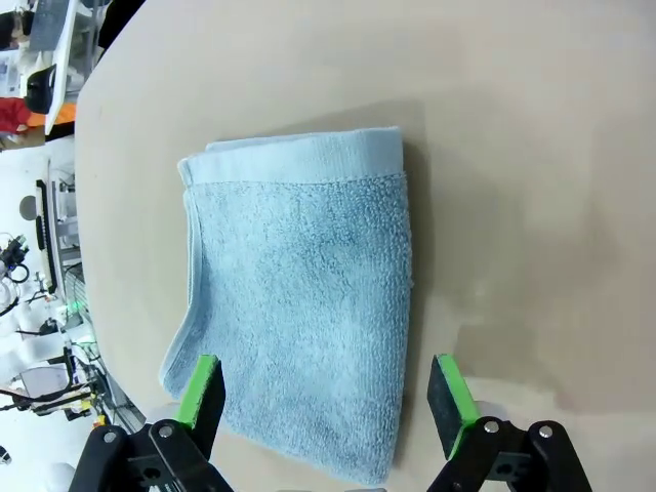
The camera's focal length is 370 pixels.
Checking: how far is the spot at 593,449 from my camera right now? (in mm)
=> about 107 millimetres
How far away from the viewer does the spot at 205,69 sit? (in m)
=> about 0.245 metres
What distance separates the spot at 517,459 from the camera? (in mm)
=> about 83 millimetres
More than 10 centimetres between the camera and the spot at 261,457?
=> yes
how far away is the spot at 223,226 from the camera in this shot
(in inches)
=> about 8.6 inches
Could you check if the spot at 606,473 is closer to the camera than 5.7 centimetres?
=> no
